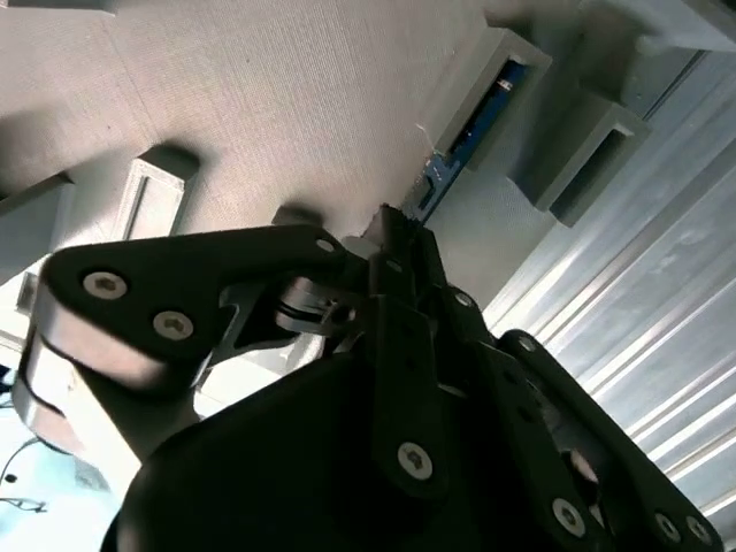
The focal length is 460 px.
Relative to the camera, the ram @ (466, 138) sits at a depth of 12.7 cm.
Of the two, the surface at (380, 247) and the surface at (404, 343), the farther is the surface at (380, 247).
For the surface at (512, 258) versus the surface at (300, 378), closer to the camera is the surface at (300, 378).
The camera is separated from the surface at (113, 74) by 14.2 cm.
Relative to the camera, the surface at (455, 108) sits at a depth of 12.4 cm.
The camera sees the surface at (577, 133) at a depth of 13.0 cm.
